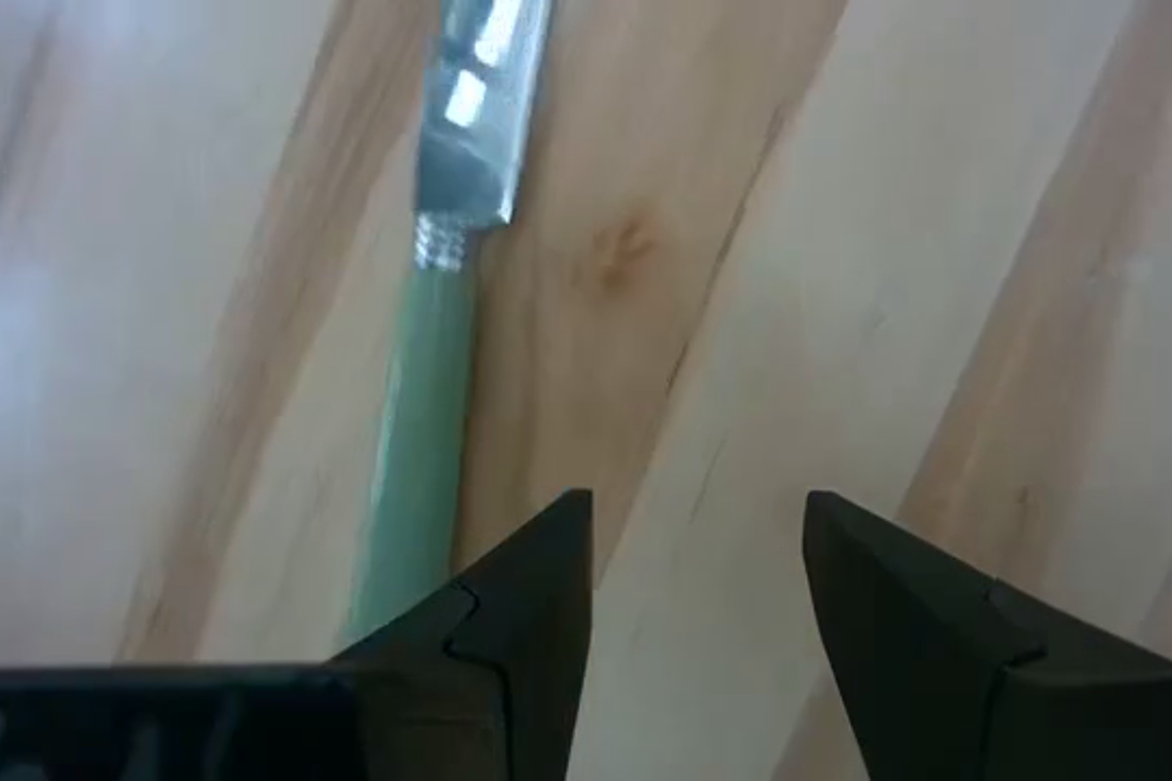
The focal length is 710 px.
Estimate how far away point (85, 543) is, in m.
0.144
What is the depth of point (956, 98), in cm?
11.8
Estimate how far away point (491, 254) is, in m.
0.129
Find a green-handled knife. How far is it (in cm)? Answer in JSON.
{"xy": [485, 61], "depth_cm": 12.5}
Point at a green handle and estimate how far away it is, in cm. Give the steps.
Pixel: (406, 541)
Edge pixels: (378, 446), (462, 460)
Size in the image = sqrt((462 - 378)^2 + (460 - 446)^2) = 85 px
True size: about 1.6 cm
Distance = focal length * true size / size in the image = 710 * 1.6 / 85 = 13.4 cm
